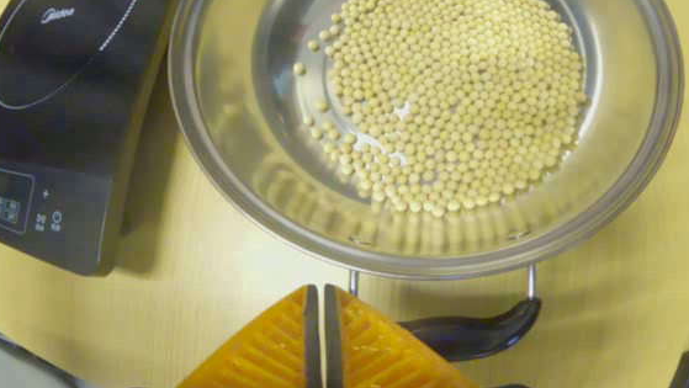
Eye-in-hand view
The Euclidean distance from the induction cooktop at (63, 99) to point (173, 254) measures 15.0 cm.
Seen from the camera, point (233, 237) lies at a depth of 24.1 cm.
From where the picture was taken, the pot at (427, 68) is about 23.6 cm away.
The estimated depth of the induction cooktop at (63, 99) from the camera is 22.5 cm.
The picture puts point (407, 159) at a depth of 22.9 cm.
